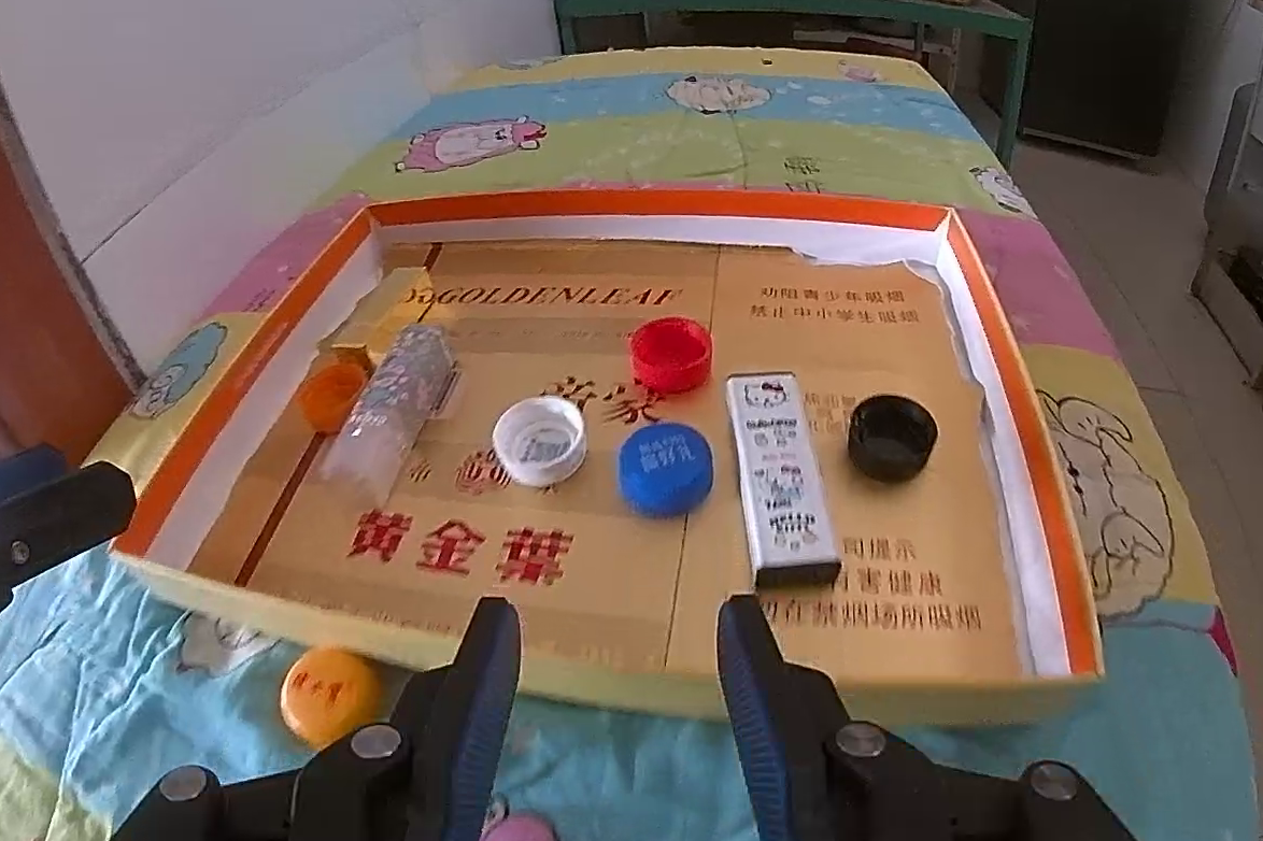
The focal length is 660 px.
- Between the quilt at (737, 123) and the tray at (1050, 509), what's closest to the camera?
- the tray
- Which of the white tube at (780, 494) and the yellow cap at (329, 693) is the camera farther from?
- the white tube
